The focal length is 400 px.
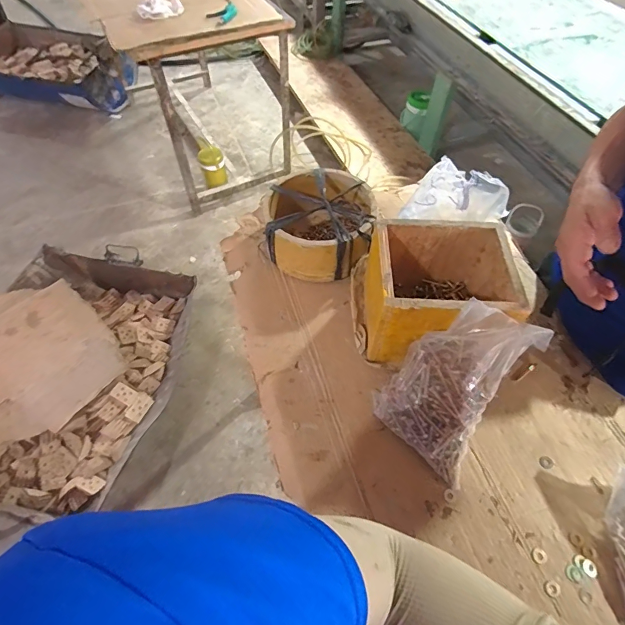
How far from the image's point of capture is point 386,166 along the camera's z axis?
2.20m

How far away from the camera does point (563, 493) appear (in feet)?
1.95

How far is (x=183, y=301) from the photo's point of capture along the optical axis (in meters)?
1.64

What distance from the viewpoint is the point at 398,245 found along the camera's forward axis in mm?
688

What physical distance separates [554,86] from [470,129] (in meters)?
0.83

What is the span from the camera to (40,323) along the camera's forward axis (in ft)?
4.58

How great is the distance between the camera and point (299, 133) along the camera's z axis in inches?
92.69

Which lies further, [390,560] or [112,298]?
[112,298]

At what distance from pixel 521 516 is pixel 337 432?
0.29m

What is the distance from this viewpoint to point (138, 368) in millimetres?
1434

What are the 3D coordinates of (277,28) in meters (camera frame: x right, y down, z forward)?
(-0.140, -1.141, 1.589)

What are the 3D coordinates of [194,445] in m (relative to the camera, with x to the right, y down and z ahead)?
(-0.429, 0.484, 1.432)

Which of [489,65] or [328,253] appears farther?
[489,65]

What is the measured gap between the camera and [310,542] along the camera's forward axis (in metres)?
0.23

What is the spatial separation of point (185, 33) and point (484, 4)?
1671 mm

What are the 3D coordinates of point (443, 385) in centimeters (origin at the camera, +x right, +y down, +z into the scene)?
(18.9, 10.5, 56.9)

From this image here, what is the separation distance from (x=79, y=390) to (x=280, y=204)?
990mm

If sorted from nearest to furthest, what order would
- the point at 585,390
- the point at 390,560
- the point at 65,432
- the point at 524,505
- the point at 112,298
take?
the point at 390,560 → the point at 524,505 → the point at 585,390 → the point at 65,432 → the point at 112,298

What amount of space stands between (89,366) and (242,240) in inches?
33.36

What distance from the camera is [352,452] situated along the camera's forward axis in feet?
2.01

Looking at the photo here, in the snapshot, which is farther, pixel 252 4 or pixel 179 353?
pixel 252 4

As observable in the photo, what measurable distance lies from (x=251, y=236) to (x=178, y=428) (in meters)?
0.91

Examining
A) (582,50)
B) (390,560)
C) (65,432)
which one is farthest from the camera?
(582,50)
